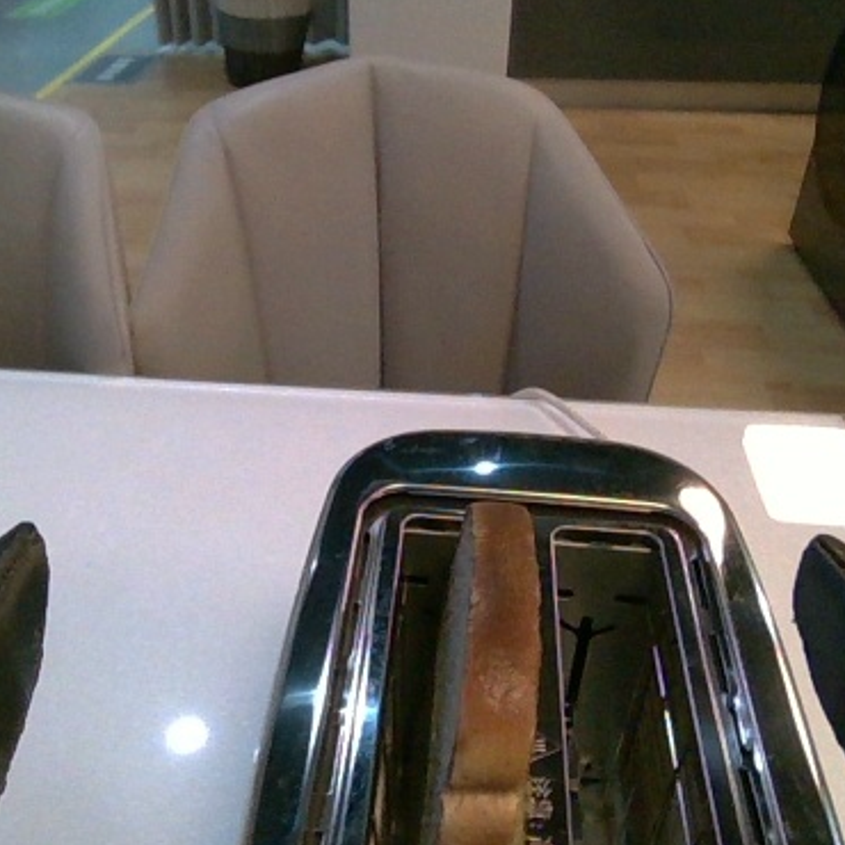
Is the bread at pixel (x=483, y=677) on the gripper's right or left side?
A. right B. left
A
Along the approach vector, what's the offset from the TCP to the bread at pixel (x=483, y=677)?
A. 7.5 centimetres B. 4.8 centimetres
A
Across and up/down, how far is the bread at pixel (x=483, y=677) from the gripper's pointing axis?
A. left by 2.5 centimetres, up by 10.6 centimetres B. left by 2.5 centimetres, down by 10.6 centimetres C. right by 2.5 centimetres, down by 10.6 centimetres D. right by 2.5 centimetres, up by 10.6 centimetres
C
